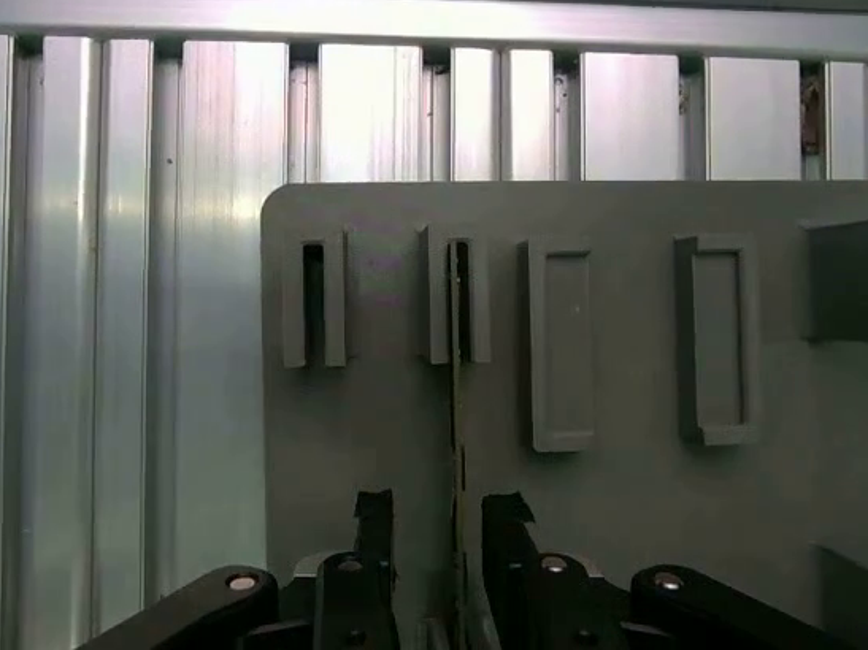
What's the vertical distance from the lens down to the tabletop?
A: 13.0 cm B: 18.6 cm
B
